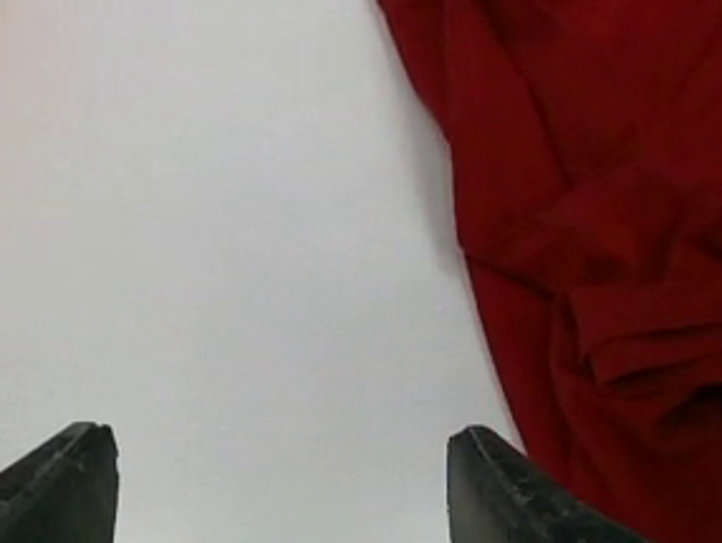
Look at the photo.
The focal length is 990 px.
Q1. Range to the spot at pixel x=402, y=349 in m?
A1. 0.429

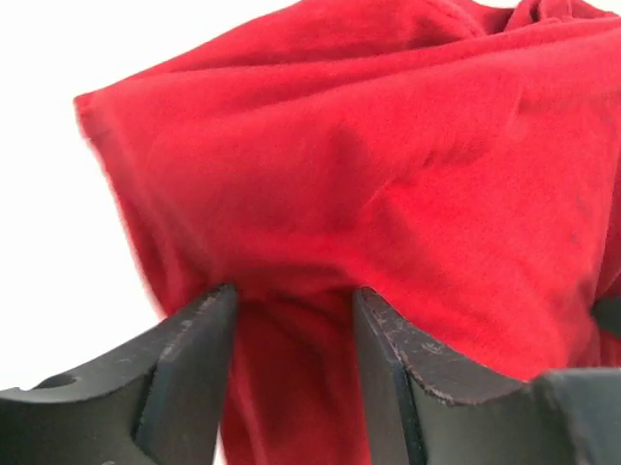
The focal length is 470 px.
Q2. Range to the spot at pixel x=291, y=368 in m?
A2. 0.146

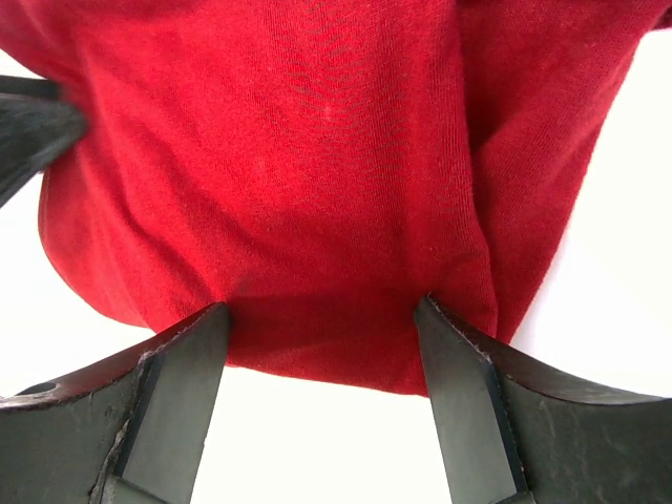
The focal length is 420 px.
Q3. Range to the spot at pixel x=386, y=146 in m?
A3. 0.124

